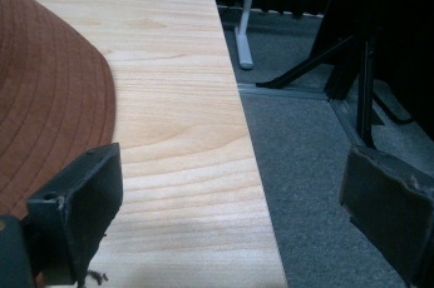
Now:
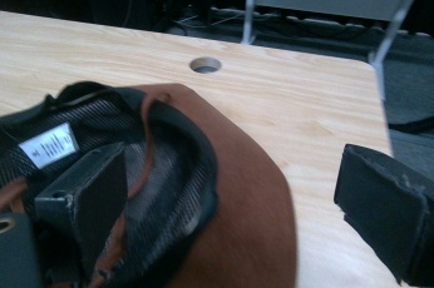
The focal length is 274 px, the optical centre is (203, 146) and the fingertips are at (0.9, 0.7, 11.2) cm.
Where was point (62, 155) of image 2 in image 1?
out of view
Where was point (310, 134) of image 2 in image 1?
[141, 28]
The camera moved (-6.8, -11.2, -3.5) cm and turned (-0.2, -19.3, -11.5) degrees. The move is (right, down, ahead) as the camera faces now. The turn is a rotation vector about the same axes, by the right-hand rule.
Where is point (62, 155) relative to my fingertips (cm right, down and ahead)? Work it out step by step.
Same point in image 1: out of view, so can't triangulate
Depth ≈ 23.6 cm
Right of the camera ≈ -12.3 cm
Down from the camera ≈ 0.8 cm
Offset = (right, down, depth) − fingertips = (-12.3, 0.8, 23.6) − (0.9, 0.7, 11.2) = (-13.2, 0.1, 12.4) cm
Is that point where the fingertips would close? no
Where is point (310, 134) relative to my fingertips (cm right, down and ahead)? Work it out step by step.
Same point in image 1: (141, 28)
Lens distortion: small
Corrected for the turn = (141, 28) rotated by (0.2, 19.3, 11.5) degrees = (259, 27)
Disparity in y = 27 − 134 = -107 px
Pixels from centre = 27 − 146 = -119 px
Depth = (focal length × move down − pixels from centre × move ahead) ÷ disparity = (274 × (-11.2) − (-119) × (-3.5)) ÷ (-107) = (-3068.8 − 416.5) ÷ (-107) = -3485.3 ÷ (-107) = 32.6 cm
Right of the camera = (x − centre x) × depth ÷ focal length = (310 − 203) × 32.6 ÷ 274 = 12.7 cm
Down from the camera = (y − centre y) × depth ÷ focal length = (134 − 146) × 32.6 ÷ 274 = -1.4 cm
Offset = (right, down, depth) − fingertips = (12.7, -1.4, 32.6) − (0.9, 0.7, 11.2) = (11.8, -2.1, 21.4) cm
Is that point where the fingertips would close? no
